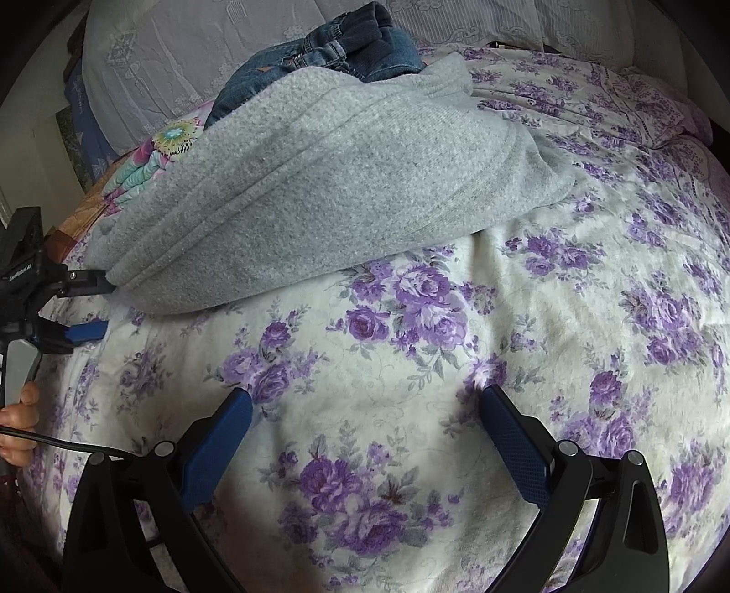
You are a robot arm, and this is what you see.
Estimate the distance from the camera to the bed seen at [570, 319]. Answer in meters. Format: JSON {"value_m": 0.107}
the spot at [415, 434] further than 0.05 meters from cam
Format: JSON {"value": true}
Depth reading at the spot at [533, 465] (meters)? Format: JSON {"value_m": 0.061}
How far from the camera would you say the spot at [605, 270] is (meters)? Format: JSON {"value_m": 0.119}
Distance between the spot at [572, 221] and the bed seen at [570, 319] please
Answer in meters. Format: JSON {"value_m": 0.091}
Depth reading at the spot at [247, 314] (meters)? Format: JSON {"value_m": 0.147}
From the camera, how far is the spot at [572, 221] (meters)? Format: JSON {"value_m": 0.149}
